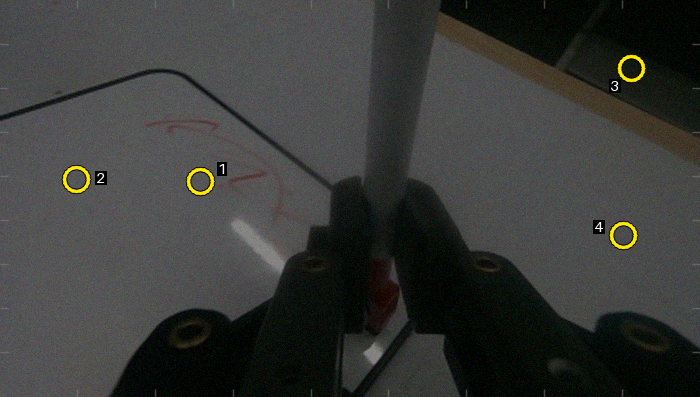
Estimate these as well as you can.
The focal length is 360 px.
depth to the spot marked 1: 17 cm.
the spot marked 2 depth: 16 cm.
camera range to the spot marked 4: 20 cm.
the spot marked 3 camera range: 122 cm.
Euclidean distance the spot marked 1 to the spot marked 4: 23 cm.
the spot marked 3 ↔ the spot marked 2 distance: 159 cm.
